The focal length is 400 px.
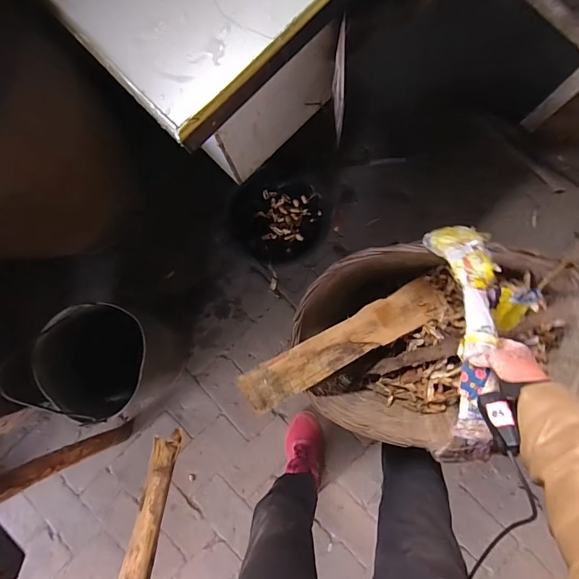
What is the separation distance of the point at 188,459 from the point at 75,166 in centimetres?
84.5

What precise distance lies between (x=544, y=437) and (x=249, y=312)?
0.896 metres

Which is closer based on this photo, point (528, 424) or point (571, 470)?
point (571, 470)

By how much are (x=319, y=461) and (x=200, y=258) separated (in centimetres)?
69.2

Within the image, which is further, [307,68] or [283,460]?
[283,460]

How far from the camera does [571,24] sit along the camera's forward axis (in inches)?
34.36

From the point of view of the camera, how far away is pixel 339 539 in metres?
1.122

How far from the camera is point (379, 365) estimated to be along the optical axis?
0.863 metres

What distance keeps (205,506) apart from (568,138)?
1.478 meters

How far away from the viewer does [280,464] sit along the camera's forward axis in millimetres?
1139

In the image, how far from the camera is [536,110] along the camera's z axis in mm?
1119

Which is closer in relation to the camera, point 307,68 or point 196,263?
point 307,68

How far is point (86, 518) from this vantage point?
1.186m

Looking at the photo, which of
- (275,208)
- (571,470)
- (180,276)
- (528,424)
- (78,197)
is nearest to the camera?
(571,470)

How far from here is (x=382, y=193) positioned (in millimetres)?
1234

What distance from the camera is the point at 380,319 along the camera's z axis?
32.72 inches

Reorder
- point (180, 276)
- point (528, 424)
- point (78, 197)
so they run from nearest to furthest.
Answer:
point (528, 424) < point (78, 197) < point (180, 276)

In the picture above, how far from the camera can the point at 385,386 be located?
2.915ft

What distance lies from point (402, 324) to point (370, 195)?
1.734ft

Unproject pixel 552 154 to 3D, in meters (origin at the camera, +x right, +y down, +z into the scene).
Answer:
(0.759, -0.390, 1.154)

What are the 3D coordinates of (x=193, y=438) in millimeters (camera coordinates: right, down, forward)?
(-280, 433, 1167)

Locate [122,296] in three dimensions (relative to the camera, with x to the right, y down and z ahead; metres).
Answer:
(-0.495, 0.021, 1.184)

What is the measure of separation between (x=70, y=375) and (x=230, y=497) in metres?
0.589
